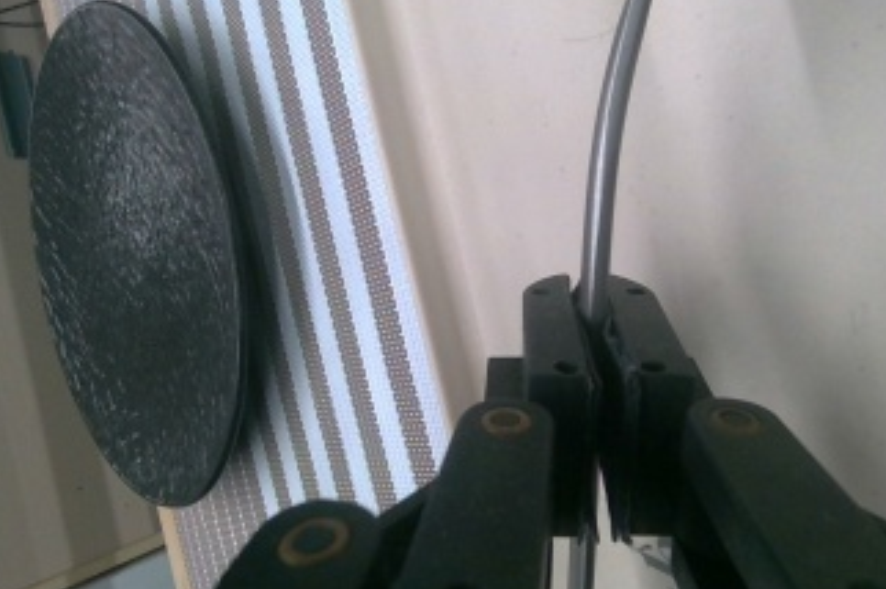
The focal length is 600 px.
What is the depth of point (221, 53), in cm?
21.9
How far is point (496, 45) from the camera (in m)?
0.14
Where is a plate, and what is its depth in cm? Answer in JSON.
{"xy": [130, 251], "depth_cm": 27.4}
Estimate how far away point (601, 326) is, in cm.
8.9
